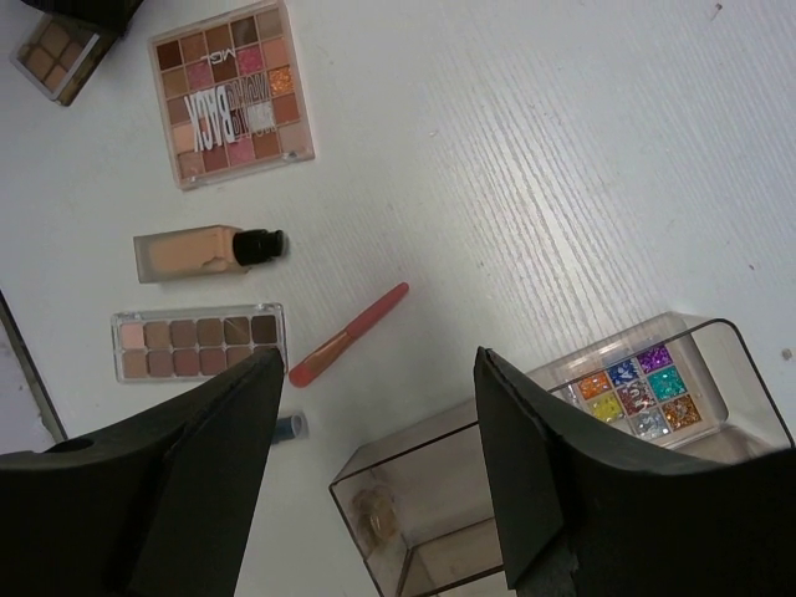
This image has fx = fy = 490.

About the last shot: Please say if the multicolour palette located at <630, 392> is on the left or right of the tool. right
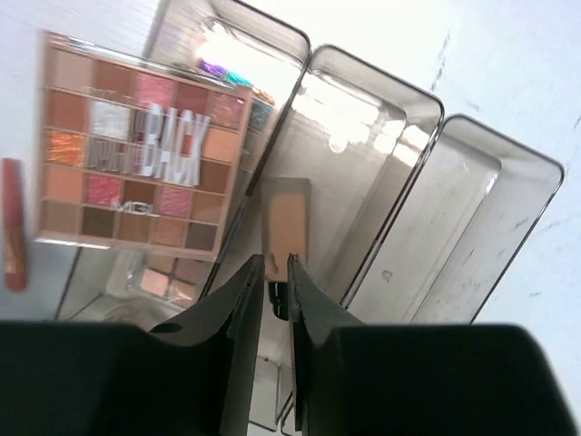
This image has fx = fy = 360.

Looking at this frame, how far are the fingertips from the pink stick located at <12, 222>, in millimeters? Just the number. 229
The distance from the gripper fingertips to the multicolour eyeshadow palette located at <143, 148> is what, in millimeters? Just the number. 101
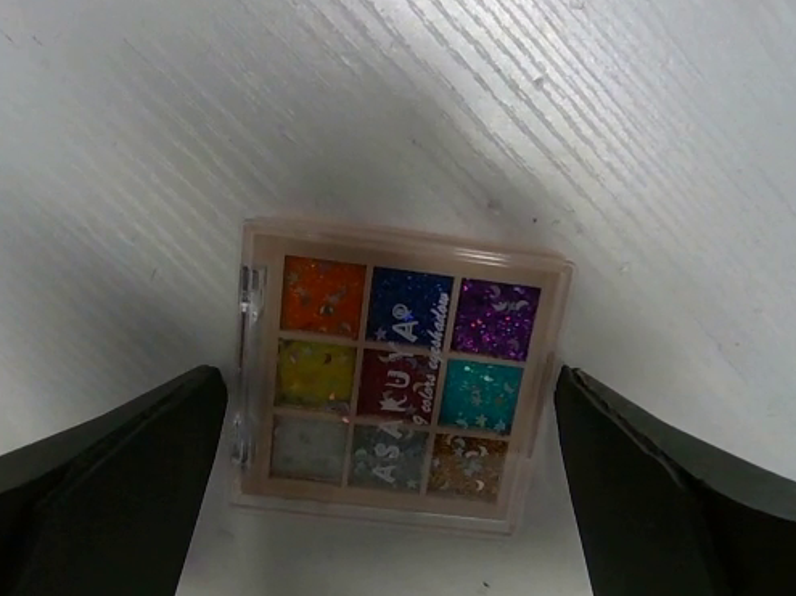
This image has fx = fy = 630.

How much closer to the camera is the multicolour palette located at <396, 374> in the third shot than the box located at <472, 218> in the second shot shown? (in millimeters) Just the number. 117
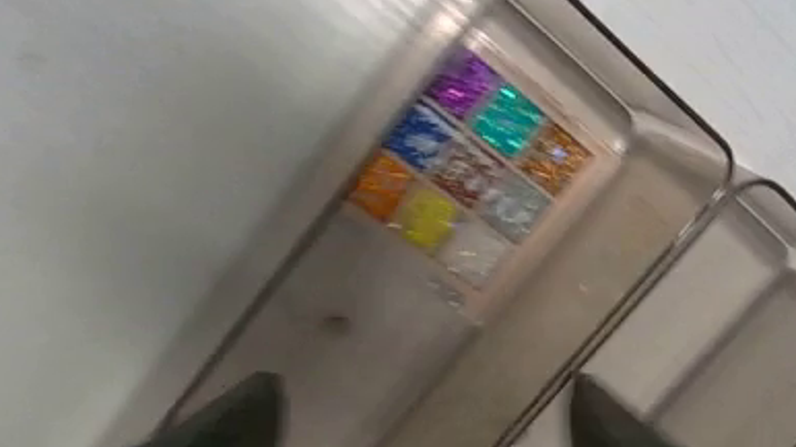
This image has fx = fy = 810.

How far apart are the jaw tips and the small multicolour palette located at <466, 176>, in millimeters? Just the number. 112
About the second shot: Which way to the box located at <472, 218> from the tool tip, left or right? right
